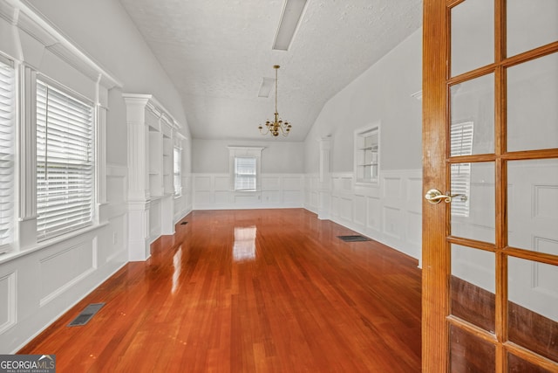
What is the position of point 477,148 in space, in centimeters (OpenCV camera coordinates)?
(79, -15, 103)

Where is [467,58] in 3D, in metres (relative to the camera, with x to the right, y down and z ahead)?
(0.77, -0.52, 1.05)

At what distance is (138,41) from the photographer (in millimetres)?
3744

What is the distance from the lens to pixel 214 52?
4477 mm

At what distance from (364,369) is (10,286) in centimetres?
222

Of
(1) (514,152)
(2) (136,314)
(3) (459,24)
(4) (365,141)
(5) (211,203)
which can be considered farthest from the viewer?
(5) (211,203)

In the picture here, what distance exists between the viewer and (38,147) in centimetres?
192

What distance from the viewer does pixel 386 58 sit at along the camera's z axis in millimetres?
4285

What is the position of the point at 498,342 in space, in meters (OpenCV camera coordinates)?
(0.79, 0.56, 0.94)

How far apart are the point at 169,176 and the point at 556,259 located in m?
5.39

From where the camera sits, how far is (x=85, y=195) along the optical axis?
254 cm

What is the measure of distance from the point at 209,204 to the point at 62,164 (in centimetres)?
697

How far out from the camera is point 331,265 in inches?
131

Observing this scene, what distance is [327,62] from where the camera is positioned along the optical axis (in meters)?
4.84

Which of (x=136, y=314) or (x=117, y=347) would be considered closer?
(x=117, y=347)

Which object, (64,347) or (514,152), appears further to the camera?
(64,347)

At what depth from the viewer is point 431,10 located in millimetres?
1179

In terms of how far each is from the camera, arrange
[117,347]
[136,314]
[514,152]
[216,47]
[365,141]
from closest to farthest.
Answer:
[514,152] < [117,347] < [136,314] < [216,47] < [365,141]

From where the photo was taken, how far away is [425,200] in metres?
1.20

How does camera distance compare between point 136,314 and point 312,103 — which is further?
point 312,103

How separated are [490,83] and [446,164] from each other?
334 mm

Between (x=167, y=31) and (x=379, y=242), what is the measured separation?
187 inches

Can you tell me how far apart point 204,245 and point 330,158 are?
13.4 ft
